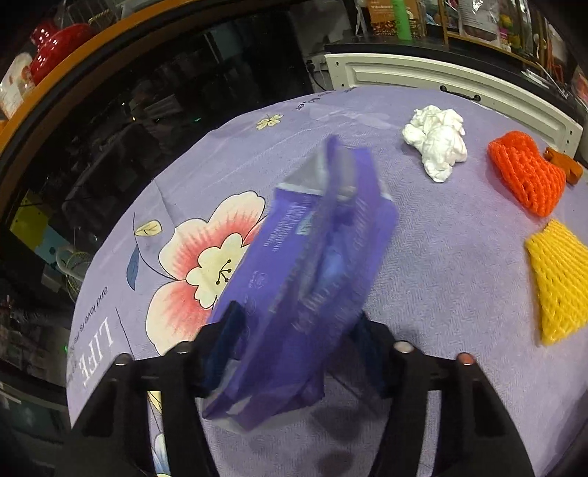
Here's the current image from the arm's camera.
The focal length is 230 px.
The straight-line distance between the surface at (209, 192) and the surface at (425, 286) is 21.4 cm.
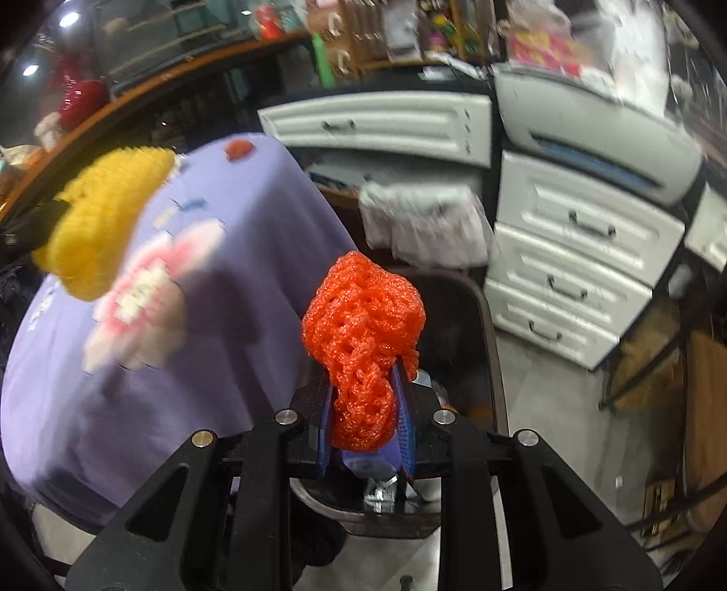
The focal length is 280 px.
The straight-line distance between the surface at (514, 422) and the surface at (176, 234) is 85.3 cm.
